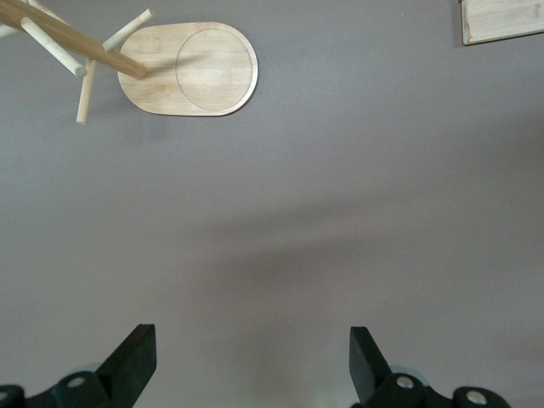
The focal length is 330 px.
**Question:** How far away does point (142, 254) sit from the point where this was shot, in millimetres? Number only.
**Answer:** 577

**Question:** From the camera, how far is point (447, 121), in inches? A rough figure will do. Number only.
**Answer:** 20

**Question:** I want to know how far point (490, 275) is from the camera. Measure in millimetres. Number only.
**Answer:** 568

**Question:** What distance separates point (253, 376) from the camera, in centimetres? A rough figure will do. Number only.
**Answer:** 62

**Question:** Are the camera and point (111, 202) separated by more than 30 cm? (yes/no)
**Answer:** Yes

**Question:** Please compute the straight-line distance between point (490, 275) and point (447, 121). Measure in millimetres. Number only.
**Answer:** 279

